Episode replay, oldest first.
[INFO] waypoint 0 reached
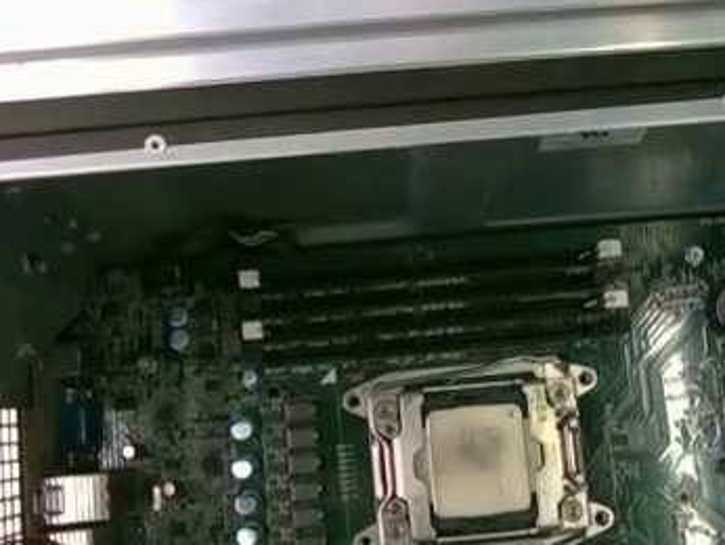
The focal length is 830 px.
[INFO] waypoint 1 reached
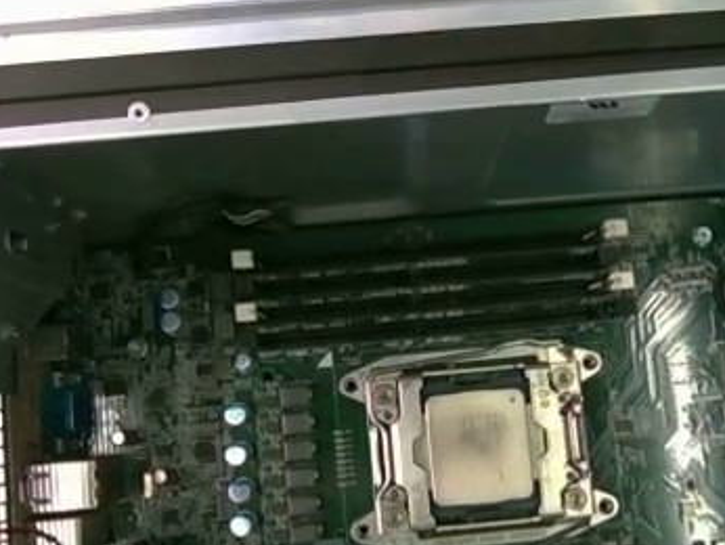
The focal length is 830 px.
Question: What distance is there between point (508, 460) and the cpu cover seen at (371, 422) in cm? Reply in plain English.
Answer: The straight-line distance between point (508, 460) and the cpu cover seen at (371, 422) is 5.4 cm.

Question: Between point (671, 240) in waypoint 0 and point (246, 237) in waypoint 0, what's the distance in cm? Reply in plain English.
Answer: The real-world distance between point (671, 240) in waypoint 0 and point (246, 237) in waypoint 0 is approximately 17.5 cm.

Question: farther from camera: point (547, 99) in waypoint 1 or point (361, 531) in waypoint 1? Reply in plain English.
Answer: In terms of distance to the camera, between point (547, 99) in waypoint 1 and point (361, 531) in waypoint 1 the larger belongs to point (361, 531) in waypoint 1.

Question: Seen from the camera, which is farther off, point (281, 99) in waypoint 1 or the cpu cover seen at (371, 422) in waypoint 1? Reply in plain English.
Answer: For point (281, 99) in waypoint 1 versus the cpu cover seen at (371, 422) in waypoint 1, the deeper object is the cpu cover seen at (371, 422) in waypoint 1.

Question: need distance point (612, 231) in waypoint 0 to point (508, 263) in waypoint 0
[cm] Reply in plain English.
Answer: As the crow flies, point (612, 231) in waypoint 0 to point (508, 263) in waypoint 0 is 4.7 cm.

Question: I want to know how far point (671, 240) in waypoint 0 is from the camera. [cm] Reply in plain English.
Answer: From where the picture was taken, point (671, 240) in waypoint 0 is about 34.0 cm away.

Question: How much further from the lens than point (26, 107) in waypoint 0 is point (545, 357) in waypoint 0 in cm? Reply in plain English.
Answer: The offset in depth of point (545, 357) in waypoint 0 relative to point (26, 107) in waypoint 0 is 13.0 cm.

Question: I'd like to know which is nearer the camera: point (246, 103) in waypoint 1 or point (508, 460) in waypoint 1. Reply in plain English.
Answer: Of point (246, 103) in waypoint 1 and point (508, 460) in waypoint 1, the camera is closer to point (246, 103) in waypoint 1.

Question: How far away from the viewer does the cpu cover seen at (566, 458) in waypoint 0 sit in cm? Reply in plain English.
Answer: The distance between the camera and the cpu cover seen at (566, 458) in waypoint 0 comes out to 32.1 cm.

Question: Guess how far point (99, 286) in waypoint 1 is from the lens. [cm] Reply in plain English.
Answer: From the lens, point (99, 286) in waypoint 1 is about 33.7 cm away.

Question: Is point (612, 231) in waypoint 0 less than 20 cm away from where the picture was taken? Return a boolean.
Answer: false

